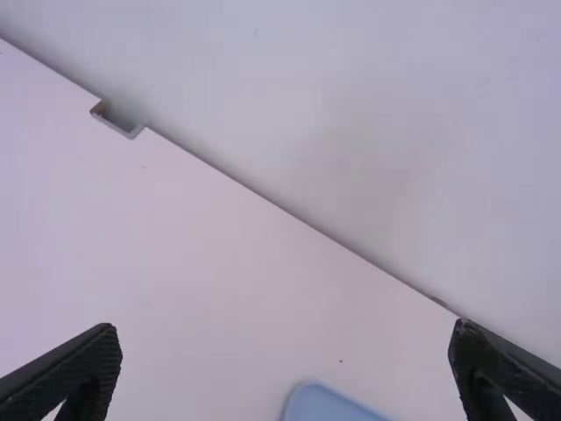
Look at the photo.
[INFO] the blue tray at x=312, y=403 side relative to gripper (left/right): right
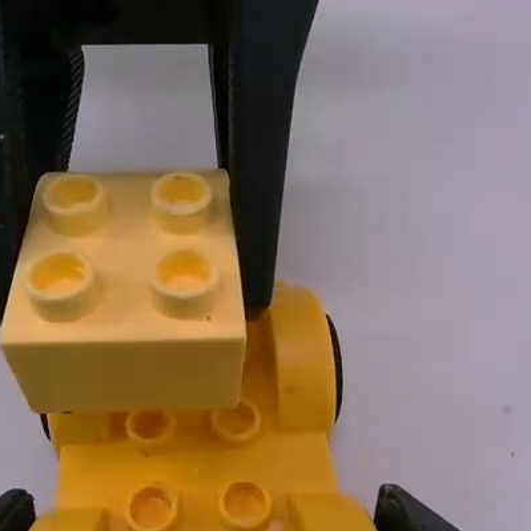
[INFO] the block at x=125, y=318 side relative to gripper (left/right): left
